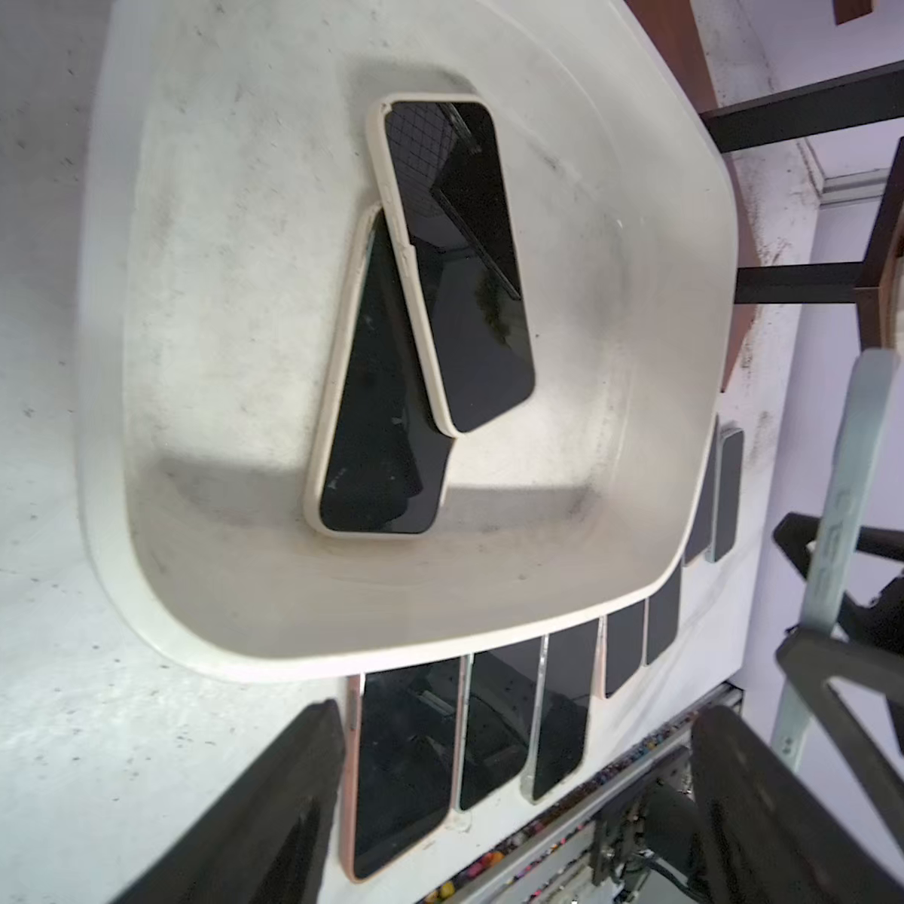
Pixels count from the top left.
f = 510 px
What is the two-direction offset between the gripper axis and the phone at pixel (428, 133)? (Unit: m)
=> 0.047 m left and 0.103 m up
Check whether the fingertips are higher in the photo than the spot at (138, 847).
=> yes
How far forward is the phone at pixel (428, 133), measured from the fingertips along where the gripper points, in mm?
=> 225 mm
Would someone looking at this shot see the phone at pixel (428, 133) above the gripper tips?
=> yes
